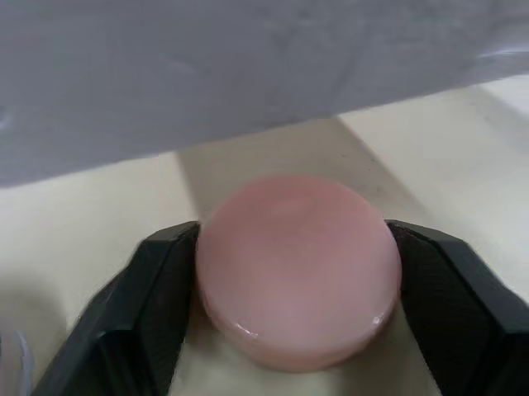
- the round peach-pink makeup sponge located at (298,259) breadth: 5 cm
